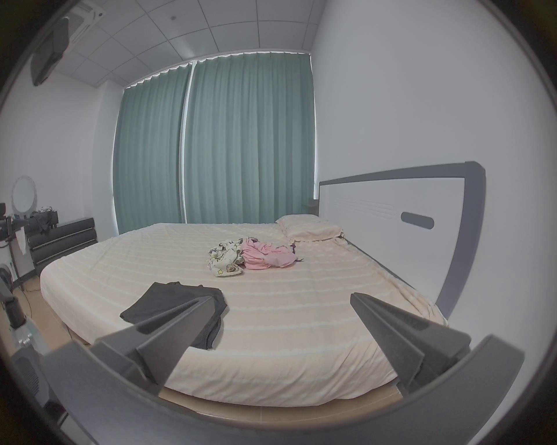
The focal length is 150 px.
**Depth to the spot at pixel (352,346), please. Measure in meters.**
Roughly 0.27 m.

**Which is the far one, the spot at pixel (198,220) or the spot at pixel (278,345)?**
The spot at pixel (198,220).

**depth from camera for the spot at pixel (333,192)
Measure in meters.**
Roughly 1.22 m.

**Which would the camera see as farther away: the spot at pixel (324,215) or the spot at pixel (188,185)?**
The spot at pixel (188,185).

